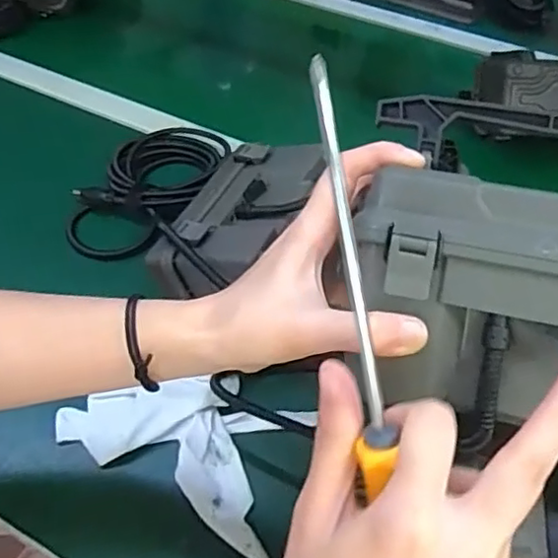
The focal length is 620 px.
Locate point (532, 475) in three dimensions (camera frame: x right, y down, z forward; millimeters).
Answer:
(95, 71, 239)

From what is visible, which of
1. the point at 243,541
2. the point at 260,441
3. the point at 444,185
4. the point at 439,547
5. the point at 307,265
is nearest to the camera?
the point at 439,547

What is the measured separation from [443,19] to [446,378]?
842 millimetres

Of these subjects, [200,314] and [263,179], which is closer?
[200,314]

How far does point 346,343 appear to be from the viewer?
0.957ft

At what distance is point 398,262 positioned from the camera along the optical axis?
281 millimetres

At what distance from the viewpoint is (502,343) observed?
0.929 feet

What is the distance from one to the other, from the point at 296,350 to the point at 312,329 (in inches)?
0.64

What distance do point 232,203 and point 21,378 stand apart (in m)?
0.229

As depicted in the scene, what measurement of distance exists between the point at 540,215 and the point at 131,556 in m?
0.369

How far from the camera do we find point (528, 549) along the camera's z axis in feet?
1.036

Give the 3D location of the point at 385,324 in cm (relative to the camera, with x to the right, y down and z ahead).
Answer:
(4.9, 1.9, 28.3)

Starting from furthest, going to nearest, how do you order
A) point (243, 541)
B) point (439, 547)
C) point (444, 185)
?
point (243, 541)
point (444, 185)
point (439, 547)

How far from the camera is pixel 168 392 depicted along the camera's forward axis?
0.510 m

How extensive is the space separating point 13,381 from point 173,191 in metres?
0.318

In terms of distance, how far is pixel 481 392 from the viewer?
29.6 centimetres

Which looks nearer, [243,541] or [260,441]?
[243,541]

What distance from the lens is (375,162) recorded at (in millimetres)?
301

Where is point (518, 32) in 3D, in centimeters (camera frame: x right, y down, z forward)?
(39.4, -40.5, 94.7)

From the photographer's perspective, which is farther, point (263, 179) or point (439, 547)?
point (263, 179)

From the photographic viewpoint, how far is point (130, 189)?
63.9 cm

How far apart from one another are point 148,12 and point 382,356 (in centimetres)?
101.2

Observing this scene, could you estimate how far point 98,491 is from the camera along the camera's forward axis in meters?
0.486
